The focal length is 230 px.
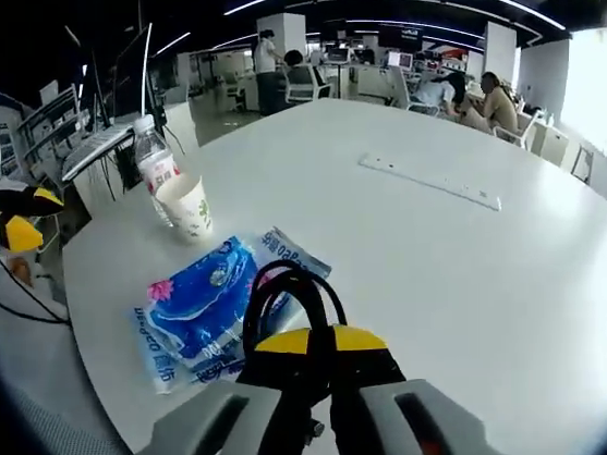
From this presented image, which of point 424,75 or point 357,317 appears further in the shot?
point 424,75

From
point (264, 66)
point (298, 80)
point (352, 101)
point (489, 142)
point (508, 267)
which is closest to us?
point (508, 267)

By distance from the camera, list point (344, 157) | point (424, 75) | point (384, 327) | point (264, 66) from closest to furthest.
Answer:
point (384, 327) < point (344, 157) < point (424, 75) < point (264, 66)

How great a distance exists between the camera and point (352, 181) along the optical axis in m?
0.389

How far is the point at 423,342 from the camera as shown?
174mm

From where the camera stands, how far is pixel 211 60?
3770 mm

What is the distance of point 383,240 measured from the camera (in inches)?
10.95

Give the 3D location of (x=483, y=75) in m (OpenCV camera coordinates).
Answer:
(1.900, -1.631, 1.472)

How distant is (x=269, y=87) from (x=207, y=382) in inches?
146.49

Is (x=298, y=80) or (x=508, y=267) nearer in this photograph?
(x=508, y=267)

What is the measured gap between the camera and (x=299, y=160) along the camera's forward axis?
0.463 meters

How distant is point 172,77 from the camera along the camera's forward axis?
3.647m

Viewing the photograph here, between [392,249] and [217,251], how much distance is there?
0.207 meters

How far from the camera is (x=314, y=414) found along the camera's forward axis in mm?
139

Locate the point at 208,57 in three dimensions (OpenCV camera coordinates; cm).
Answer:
(-214.0, -371.3, 371.1)

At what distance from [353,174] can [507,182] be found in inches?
15.10

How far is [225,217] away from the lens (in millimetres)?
336

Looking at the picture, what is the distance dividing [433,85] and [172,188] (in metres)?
2.482

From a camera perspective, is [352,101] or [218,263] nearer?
[218,263]

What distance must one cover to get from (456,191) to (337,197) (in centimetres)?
22.6

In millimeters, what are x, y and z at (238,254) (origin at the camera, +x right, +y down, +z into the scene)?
(-63, 26, 216)

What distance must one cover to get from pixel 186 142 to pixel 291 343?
2215 mm

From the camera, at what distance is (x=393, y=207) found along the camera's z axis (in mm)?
327
